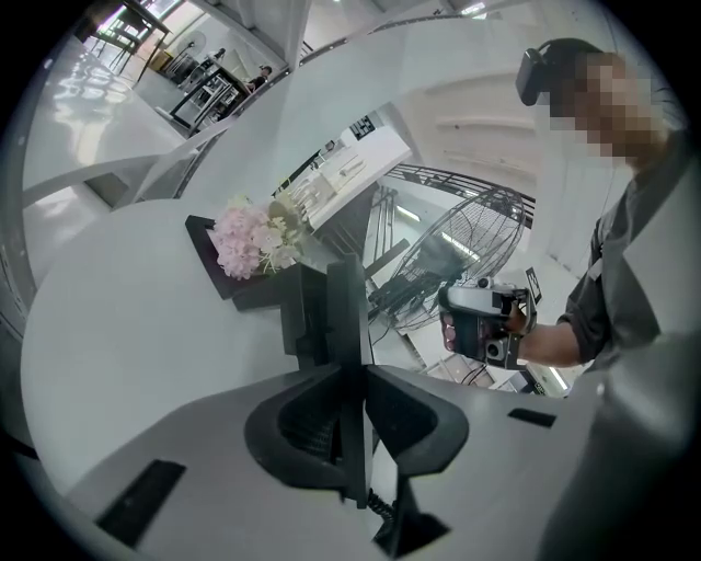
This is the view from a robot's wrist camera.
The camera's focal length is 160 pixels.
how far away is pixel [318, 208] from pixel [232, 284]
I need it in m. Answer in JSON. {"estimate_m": 2.60}
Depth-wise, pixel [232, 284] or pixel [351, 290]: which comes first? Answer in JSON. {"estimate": "pixel [351, 290]"}
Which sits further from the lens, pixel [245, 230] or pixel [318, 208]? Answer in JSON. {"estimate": "pixel [318, 208]"}
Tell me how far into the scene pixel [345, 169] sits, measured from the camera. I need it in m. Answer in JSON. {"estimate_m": 2.52}
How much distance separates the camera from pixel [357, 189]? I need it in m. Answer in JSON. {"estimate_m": 2.28}
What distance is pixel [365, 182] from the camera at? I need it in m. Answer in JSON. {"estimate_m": 2.25}
